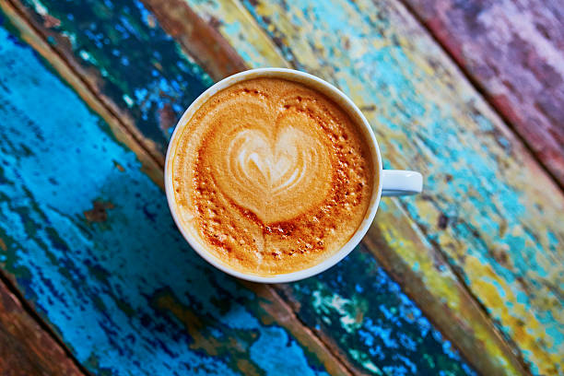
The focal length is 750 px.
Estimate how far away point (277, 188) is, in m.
0.336
